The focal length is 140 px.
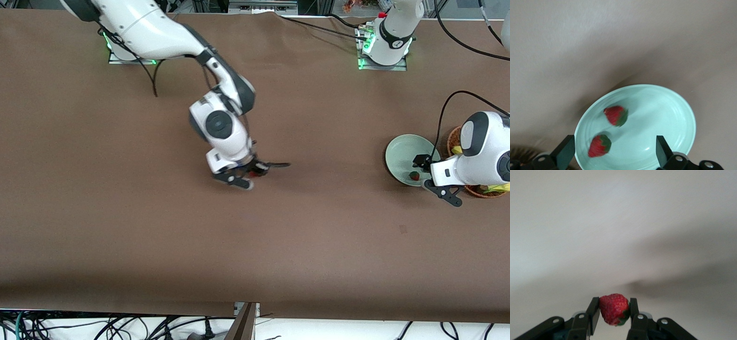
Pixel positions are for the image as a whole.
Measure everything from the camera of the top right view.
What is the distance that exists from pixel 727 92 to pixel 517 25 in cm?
33.5

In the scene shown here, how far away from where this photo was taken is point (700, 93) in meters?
0.238

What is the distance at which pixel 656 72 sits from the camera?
0.212 metres

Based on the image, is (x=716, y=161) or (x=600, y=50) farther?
(x=716, y=161)

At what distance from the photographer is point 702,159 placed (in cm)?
29.2

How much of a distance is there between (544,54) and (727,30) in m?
0.268

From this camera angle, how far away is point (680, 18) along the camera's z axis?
191mm

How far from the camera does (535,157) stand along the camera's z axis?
0.227 m

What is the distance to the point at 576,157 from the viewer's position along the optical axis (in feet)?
0.691

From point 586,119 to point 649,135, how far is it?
0.113 meters

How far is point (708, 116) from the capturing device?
25.7cm

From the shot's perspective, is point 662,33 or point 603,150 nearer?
point 662,33

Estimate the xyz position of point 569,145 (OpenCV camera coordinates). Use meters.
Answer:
(-0.055, 0.059, 0.136)

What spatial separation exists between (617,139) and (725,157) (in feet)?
0.831

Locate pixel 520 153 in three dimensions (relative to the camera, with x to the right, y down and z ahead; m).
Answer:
(-0.169, 0.109, 0.222)

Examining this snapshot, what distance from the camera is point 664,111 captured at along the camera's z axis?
0.227 meters

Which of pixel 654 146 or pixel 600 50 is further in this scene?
pixel 654 146

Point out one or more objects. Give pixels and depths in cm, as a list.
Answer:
- plate (666, 116): 23.1 cm
